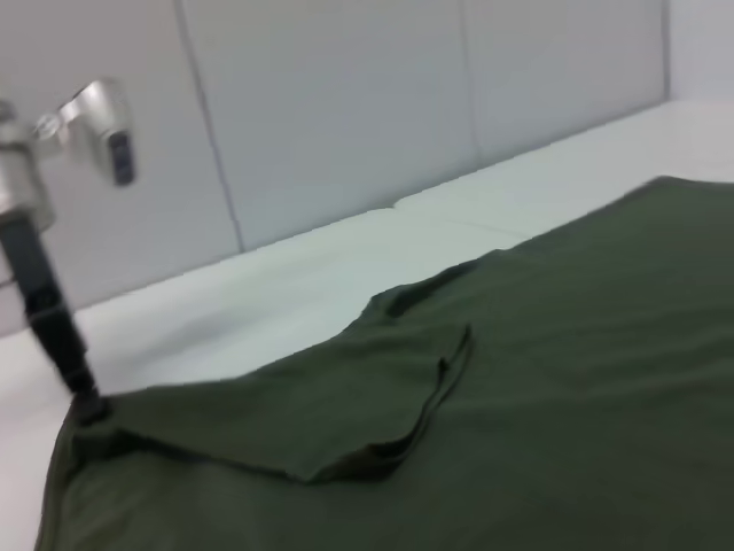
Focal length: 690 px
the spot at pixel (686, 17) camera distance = 1107 millimeters
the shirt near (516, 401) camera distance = 418 millimeters
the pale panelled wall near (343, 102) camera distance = 909 millimeters
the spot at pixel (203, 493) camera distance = 403 millimeters
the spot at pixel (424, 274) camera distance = 672 millimeters
